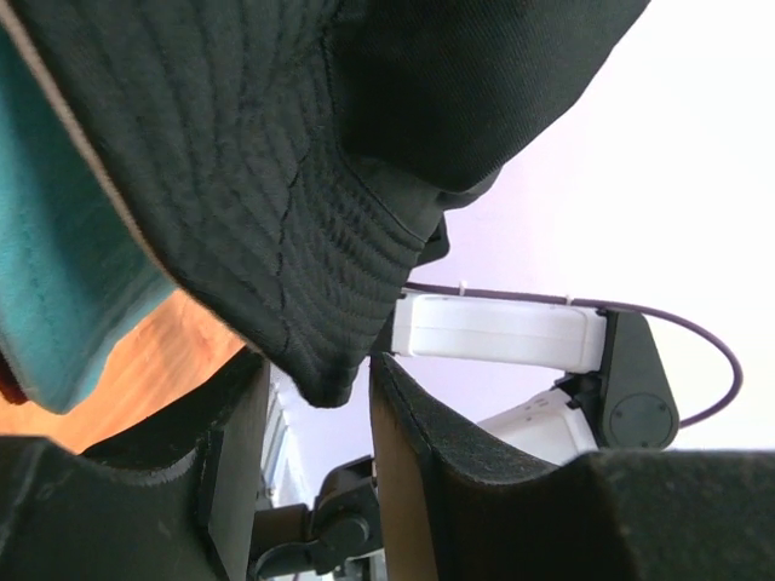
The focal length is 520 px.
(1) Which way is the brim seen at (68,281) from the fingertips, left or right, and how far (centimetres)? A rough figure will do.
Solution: left 4
